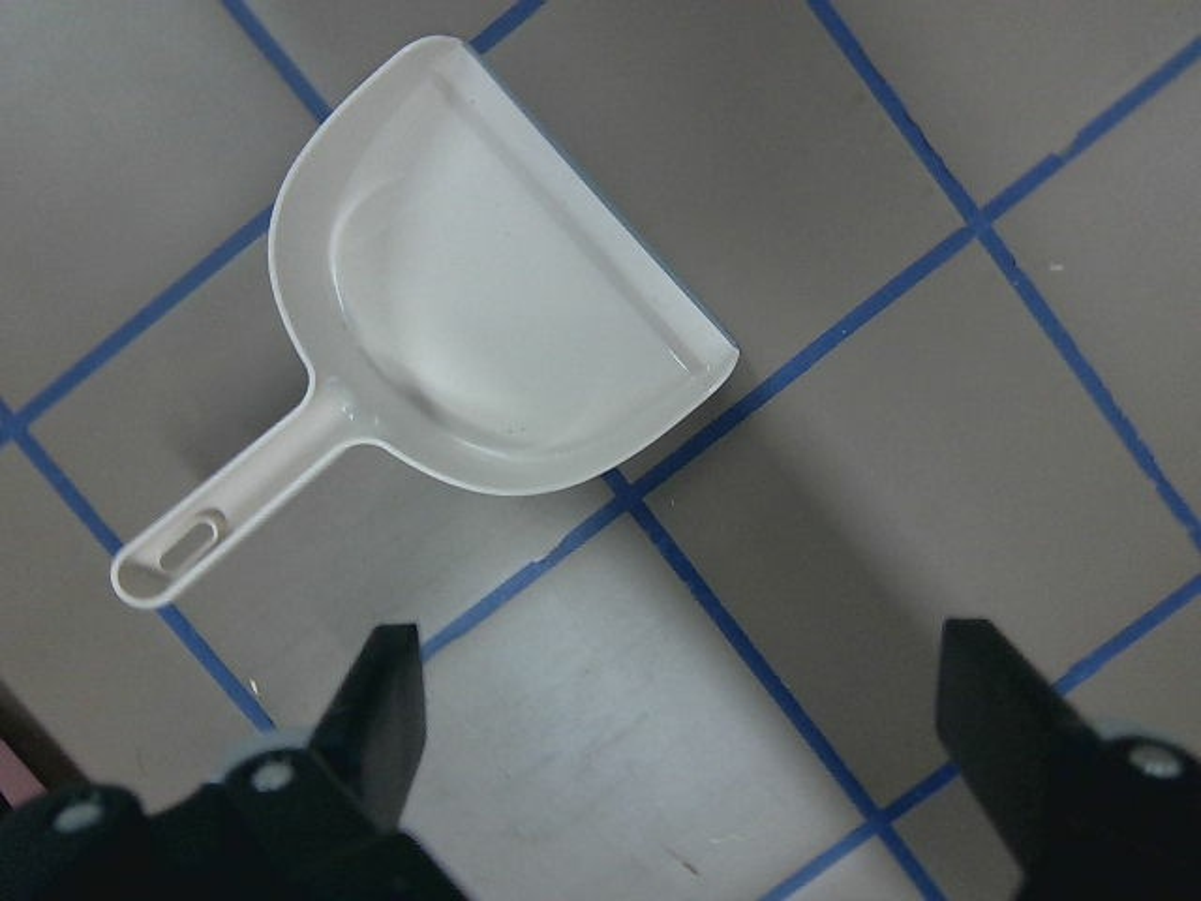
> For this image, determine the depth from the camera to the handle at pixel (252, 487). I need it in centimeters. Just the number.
44.4
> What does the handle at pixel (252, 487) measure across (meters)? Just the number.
0.033
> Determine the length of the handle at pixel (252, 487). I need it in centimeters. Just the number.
15.7
